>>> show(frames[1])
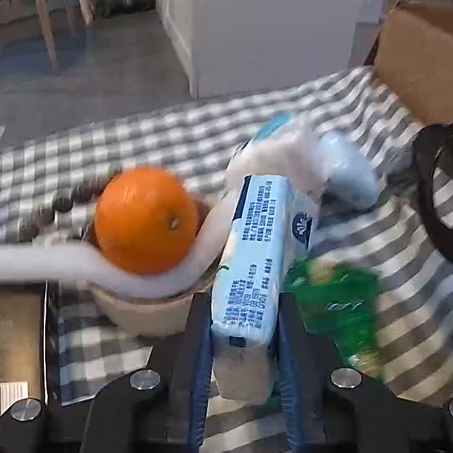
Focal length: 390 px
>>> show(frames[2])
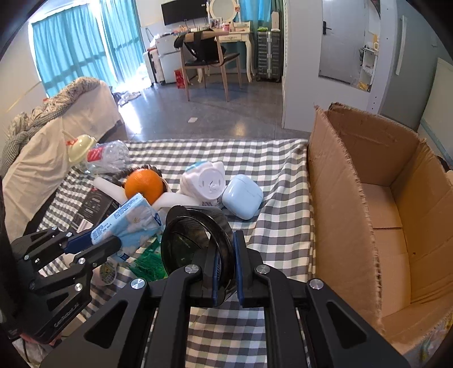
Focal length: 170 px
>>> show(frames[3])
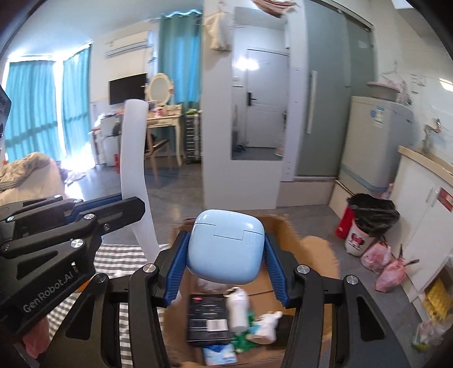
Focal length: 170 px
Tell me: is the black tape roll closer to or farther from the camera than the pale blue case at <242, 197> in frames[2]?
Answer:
closer
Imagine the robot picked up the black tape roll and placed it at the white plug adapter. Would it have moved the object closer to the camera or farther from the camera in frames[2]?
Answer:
farther
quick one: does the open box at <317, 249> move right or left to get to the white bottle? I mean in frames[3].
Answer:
left
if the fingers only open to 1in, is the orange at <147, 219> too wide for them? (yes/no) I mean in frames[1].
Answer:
yes
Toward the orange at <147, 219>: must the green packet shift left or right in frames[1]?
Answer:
left
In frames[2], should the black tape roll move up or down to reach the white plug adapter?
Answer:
up
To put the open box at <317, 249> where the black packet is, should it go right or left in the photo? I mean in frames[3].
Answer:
left
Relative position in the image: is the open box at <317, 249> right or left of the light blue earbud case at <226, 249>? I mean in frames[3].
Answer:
right
